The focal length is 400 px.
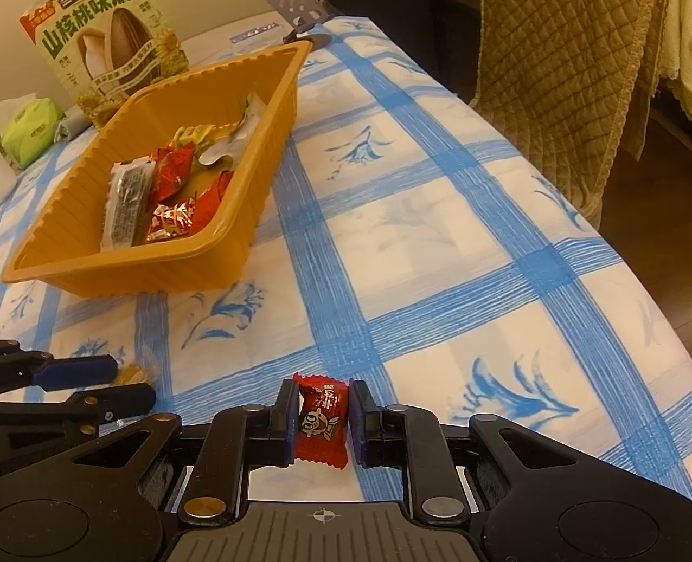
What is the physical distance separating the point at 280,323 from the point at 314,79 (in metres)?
0.313

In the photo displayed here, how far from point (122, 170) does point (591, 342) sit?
0.359m

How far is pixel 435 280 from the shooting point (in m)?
0.221

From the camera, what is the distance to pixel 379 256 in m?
0.240

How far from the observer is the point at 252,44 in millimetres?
526

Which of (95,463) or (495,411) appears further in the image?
(495,411)

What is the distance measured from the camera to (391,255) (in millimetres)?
238

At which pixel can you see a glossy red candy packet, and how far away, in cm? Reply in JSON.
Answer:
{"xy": [321, 427], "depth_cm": 12.7}

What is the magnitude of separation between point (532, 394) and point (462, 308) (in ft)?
0.195

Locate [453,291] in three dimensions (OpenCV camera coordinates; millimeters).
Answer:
(58, 5, 214)

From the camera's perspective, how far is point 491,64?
768 mm

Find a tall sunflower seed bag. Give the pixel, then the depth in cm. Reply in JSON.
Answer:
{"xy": [107, 40], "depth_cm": 45.2}

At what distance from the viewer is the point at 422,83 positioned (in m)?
0.363

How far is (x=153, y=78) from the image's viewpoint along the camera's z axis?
0.542 meters

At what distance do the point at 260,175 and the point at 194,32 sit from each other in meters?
1.138

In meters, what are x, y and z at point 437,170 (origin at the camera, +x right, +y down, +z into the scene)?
(0.065, -0.078, 0.275)

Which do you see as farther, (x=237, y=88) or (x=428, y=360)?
(x=237, y=88)

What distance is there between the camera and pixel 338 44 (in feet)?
1.573

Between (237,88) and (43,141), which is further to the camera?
(43,141)
